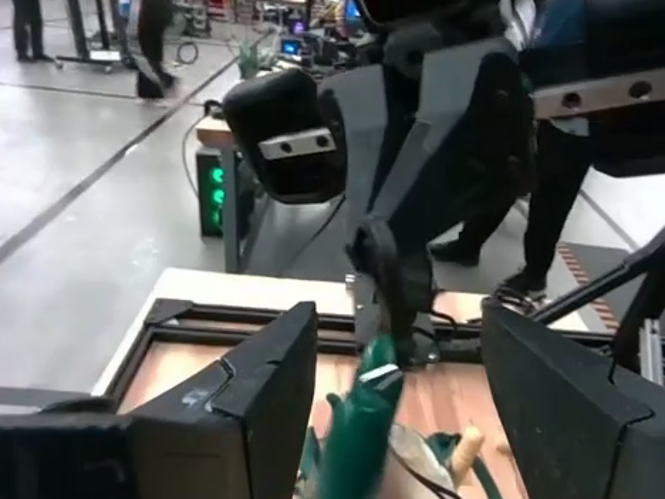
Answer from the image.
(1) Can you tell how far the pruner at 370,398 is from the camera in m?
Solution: 0.116 m
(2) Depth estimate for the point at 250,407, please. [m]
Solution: 0.063 m
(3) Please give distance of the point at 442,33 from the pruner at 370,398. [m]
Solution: 0.133 m
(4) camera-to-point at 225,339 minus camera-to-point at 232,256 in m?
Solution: -1.311 m
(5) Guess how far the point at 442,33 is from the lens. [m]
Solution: 0.169 m
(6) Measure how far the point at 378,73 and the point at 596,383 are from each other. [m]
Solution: 0.132 m
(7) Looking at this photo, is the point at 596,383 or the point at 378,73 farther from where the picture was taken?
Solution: the point at 378,73
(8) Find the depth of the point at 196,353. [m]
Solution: 0.688 m
